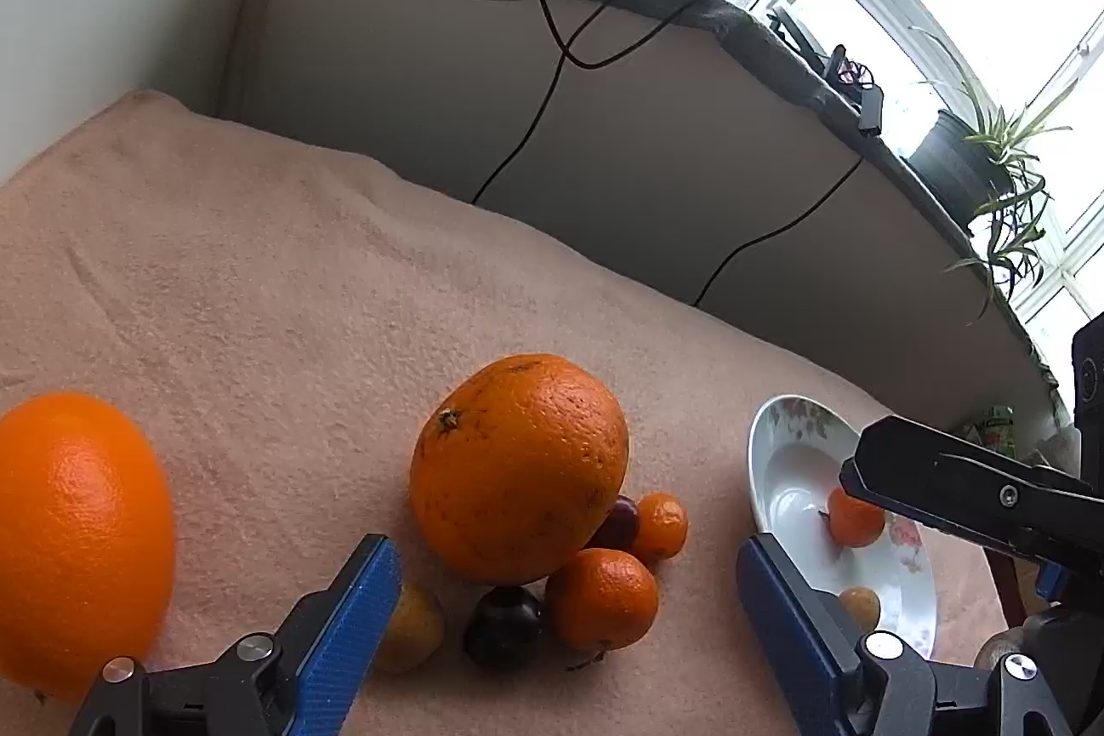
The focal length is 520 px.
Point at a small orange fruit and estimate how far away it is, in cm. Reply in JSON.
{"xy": [856, 520], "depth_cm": 25.7}
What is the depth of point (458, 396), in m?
0.148
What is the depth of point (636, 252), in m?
0.471
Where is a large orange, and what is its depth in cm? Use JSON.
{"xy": [520, 463], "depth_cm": 12.9}
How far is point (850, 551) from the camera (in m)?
0.276
